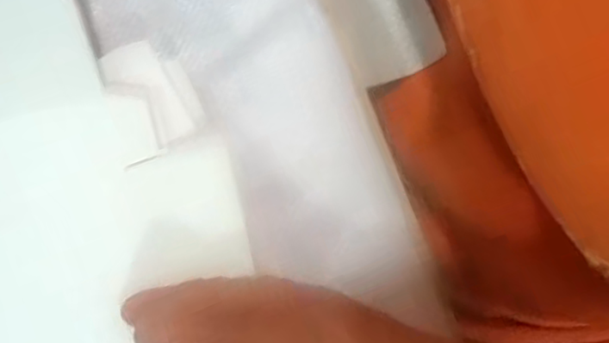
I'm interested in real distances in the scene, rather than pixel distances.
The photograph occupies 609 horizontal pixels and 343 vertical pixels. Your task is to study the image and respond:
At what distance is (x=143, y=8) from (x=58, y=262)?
0.512ft

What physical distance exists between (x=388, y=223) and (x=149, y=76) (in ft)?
0.501

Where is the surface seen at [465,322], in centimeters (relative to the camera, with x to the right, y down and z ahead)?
(10.2, 9.7, 44.2)

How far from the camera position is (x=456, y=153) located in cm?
39.7

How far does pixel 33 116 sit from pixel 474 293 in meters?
0.282

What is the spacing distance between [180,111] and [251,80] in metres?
0.055

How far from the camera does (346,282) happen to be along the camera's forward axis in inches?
14.07

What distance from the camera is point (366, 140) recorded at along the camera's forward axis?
0.380 m

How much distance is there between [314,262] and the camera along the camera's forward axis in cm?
35.1

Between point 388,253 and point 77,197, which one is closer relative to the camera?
point 77,197

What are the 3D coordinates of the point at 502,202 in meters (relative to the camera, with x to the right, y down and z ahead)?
(0.109, 0.017, 0.384)

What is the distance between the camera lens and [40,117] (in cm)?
33.2

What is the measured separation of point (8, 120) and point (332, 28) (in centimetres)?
18.8

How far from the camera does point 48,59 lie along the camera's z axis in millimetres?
326

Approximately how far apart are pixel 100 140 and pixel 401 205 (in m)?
0.169

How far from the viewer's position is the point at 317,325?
281 millimetres

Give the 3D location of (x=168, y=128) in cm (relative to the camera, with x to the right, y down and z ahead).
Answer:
(-7.1, -2.2, 33.8)

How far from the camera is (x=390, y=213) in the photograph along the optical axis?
0.374m

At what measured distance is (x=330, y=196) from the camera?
36.5cm

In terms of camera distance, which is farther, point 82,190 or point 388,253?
point 388,253

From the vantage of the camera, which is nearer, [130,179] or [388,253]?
[130,179]
